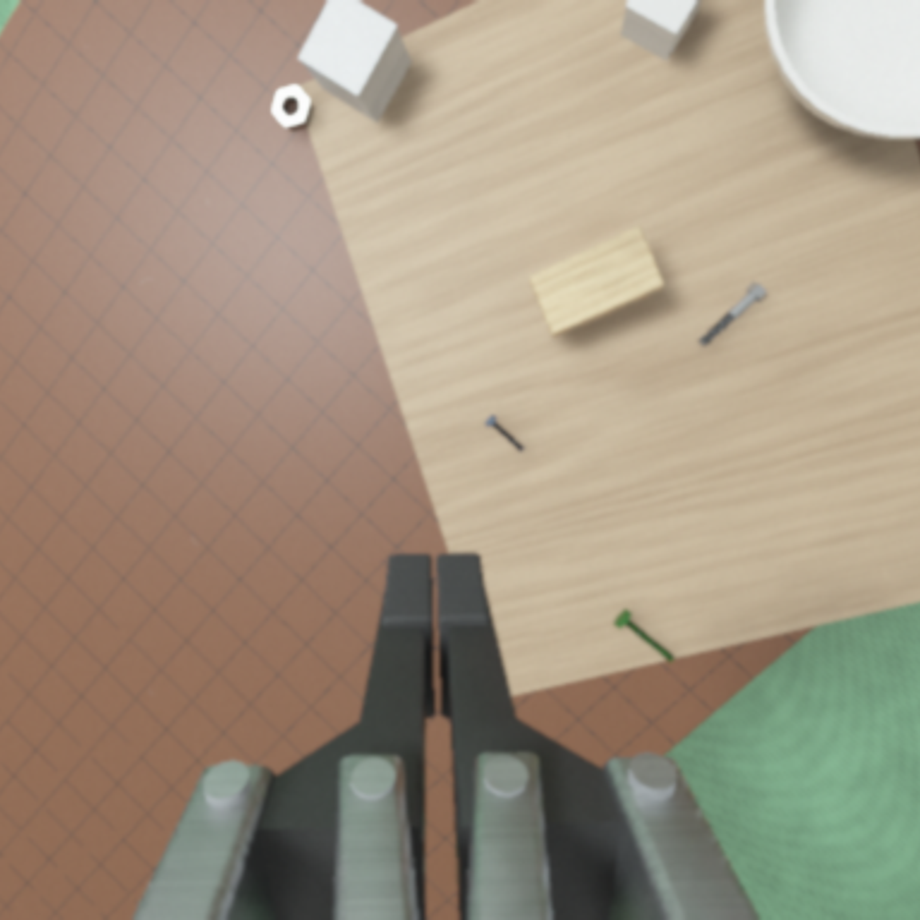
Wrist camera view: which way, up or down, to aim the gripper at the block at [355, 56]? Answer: Looks like up.
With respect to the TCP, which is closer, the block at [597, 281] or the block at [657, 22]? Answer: It's the block at [597, 281].
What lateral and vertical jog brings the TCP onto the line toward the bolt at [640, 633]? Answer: Move 120 millimeters right and 172 millimeters down.
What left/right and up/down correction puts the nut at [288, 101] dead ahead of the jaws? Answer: Shift it 80 millimeters left and 104 millimeters up.
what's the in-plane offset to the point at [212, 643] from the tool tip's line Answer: Go 143 millimeters left and 218 millimeters down.
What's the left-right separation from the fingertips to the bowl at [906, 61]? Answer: Something like 232 millimeters right.
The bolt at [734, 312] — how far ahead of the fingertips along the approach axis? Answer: Something like 249 millimeters.
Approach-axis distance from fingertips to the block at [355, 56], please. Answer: About 294 millimeters.
